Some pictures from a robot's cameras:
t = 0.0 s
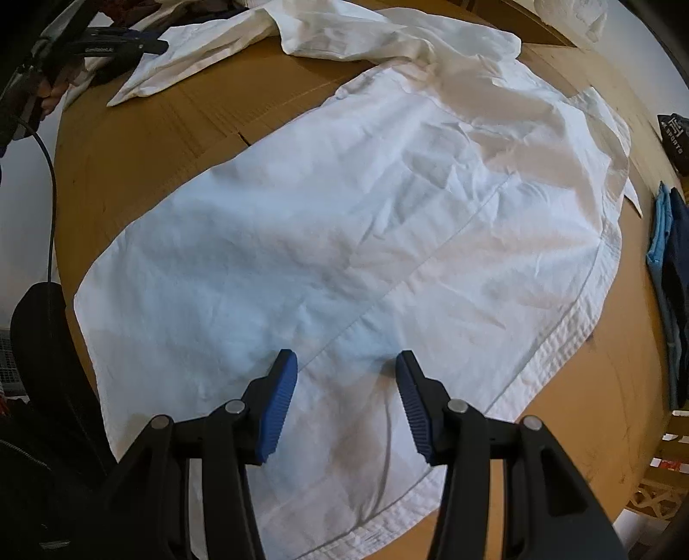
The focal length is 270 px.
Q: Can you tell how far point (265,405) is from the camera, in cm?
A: Approx. 8.4 cm
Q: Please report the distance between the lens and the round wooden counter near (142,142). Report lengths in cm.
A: Approx. 11.0 cm
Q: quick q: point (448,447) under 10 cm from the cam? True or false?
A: True
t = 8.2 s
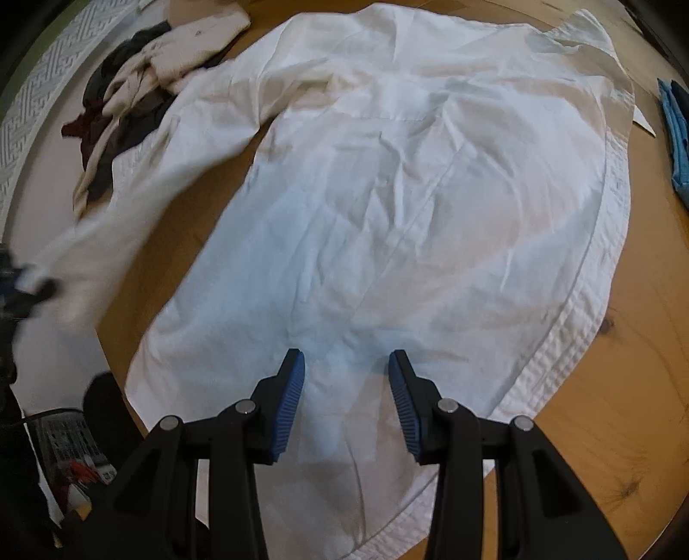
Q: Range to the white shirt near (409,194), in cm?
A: Approx. 12.1 cm
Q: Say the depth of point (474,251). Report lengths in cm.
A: Approx. 10.8 cm
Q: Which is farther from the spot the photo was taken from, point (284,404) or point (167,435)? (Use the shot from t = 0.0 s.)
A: Point (284,404)
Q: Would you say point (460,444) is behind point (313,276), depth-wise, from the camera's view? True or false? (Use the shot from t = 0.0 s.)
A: False
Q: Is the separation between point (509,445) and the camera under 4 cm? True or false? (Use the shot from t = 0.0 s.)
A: False
